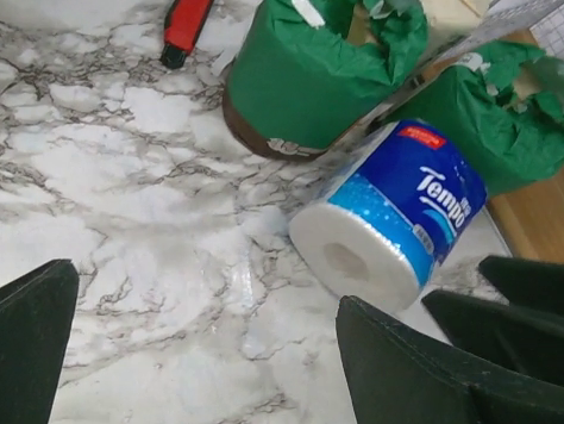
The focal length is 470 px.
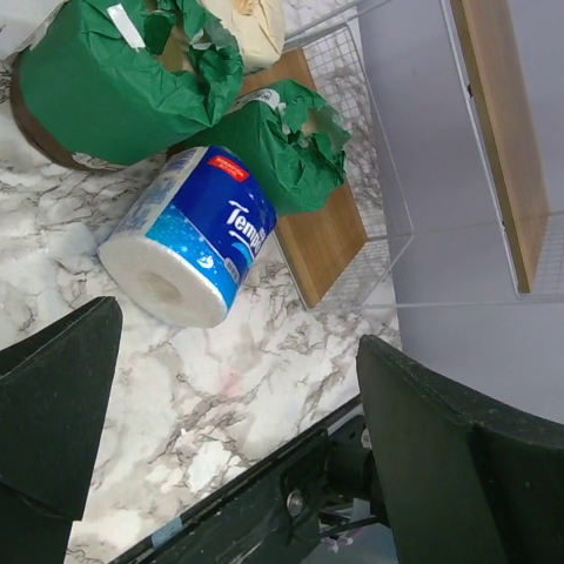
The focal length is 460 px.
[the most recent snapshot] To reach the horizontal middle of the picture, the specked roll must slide right.
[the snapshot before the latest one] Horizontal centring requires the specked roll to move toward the left.
